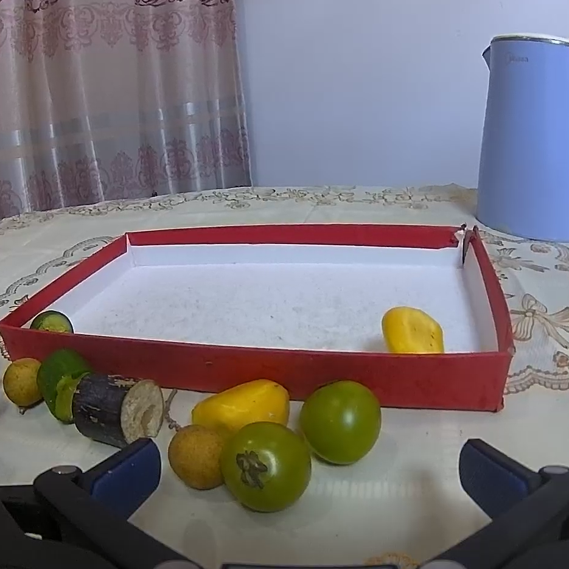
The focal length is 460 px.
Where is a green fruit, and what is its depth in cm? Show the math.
Location: (264, 463)
Endpoints: (234, 434), (298, 498)
Size in pixels = √((298 − 234)² + (498 − 434)²) = 91 px
Actual size ≈ 3.3 cm
Distance = focal length × actual size ÷ size in pixels = 460 × 3.3 ÷ 91 = 16.7 cm
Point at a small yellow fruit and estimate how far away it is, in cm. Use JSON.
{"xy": [20, 389], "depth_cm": 22.0}
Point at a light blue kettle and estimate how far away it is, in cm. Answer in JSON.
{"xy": [541, 178], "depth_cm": 41.7}
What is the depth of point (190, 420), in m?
0.218
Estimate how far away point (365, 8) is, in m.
1.001
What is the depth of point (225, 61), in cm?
122.7
